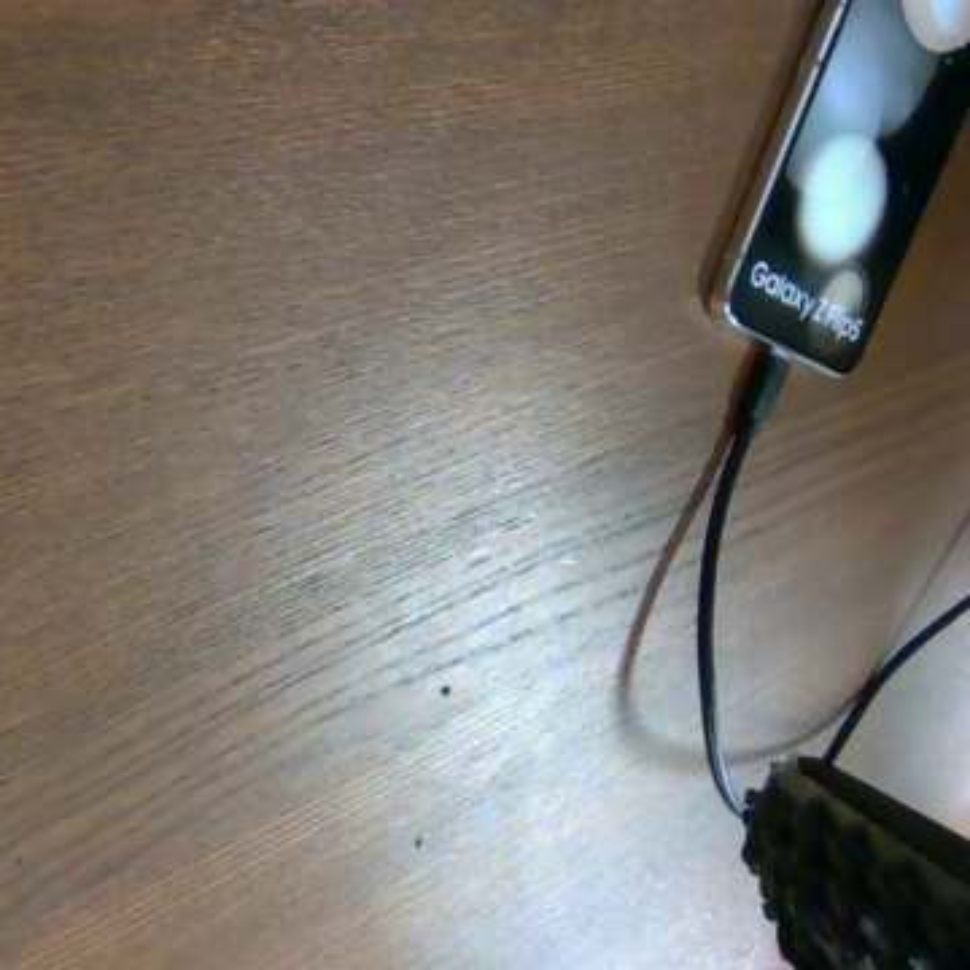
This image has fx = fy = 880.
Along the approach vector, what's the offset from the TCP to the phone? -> 19.3 centimeters
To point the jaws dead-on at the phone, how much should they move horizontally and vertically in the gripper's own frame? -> 14.4 centimeters to the right and 7.4 centimeters up
